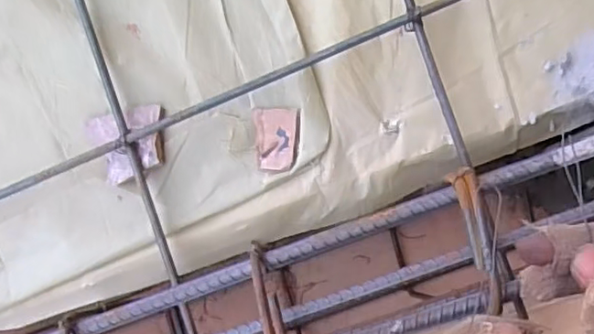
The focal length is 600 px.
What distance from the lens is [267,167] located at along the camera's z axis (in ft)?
1.536

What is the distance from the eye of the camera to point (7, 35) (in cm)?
51.1

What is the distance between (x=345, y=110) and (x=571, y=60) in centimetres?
16.4

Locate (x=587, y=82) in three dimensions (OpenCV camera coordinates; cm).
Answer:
(20.6, -5.8, 42.4)

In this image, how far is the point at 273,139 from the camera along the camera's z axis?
0.466 metres

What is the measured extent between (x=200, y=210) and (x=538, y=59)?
0.902ft

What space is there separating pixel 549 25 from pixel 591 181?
24.1 centimetres

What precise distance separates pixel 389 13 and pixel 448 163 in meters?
0.118

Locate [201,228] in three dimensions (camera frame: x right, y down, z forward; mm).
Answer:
(-75, 50, 480)

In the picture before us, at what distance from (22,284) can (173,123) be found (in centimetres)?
18.8

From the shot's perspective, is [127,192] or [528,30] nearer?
[528,30]

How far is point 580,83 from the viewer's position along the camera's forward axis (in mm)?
425

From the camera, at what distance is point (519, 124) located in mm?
435

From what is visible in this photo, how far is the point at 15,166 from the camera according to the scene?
0.509 meters

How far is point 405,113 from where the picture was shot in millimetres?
453

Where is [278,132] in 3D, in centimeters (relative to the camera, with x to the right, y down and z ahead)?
(-1.3, -2.4, 46.6)

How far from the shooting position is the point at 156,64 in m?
0.488

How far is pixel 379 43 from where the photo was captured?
0.455 metres

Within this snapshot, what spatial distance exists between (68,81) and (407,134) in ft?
0.889
